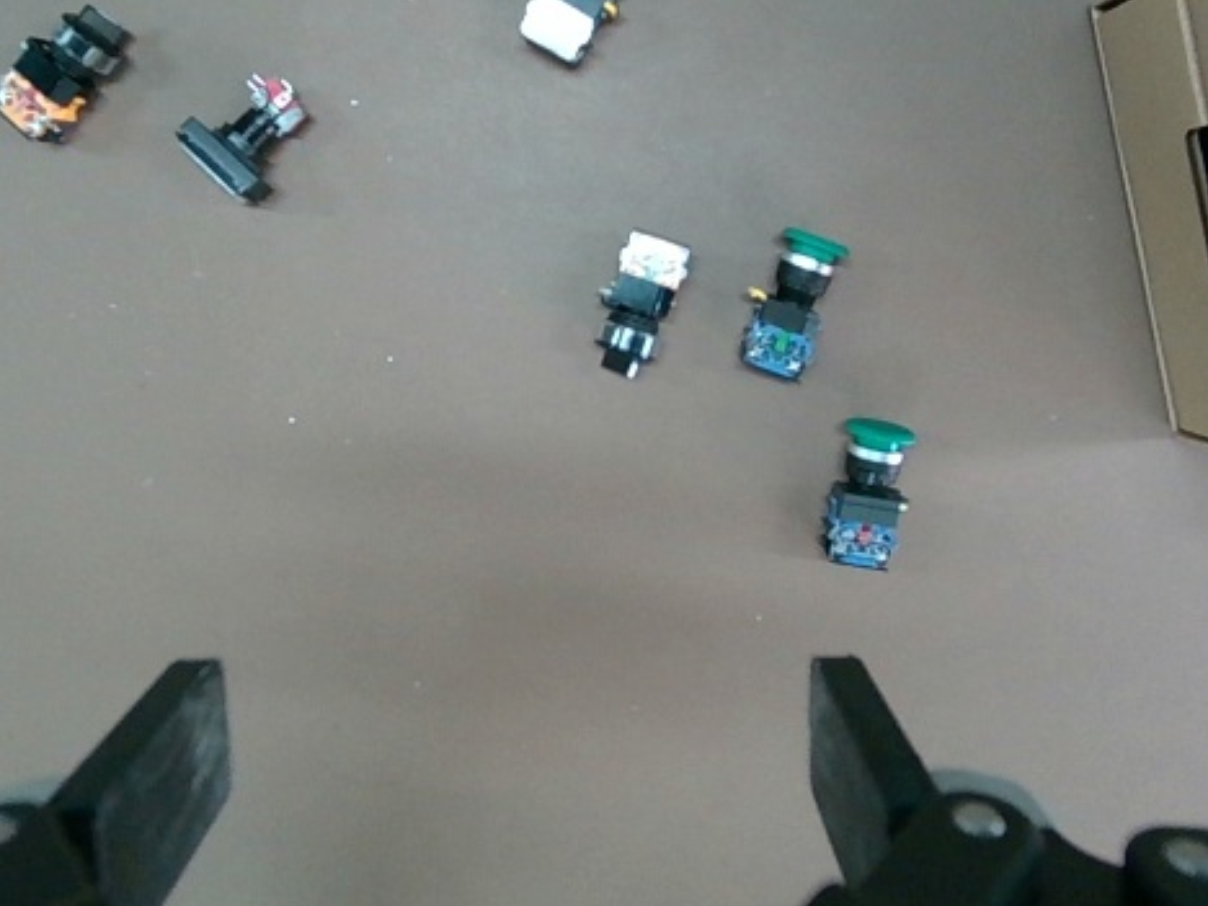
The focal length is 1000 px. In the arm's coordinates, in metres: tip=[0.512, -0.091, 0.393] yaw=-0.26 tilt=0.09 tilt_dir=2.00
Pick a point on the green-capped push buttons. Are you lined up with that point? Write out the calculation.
Green-capped push buttons: at (785, 316)
Spot straight below the gripper: (601, 406)
Error right in the picture ≈ 0.100 m
Error up in the picture ≈ 0.051 m
Picture right, in the arm's axes = (cos(yaw), sin(yaw)) = (cos(-0.26), sin(-0.26)) = (0.966, -0.257)
Picture up, in the arm's axes = (-sin(yaw), cos(yaw)) = (0.257, 0.966)
Move = error right × picture right + error up × picture up = 0.100 × (0.966, -0.257) + 0.051 × (0.257, 0.966) = (0.110, 0.024) m
Goal = tip + move = (0.512, -0.091) + (0.110, 0.024) = (0.622, -0.067) m
Distance to move = √(0.110² + 0.024²) = 0.113 m
Lined up (within 0.02 m)? 0.113 ≥ 0.02, so no
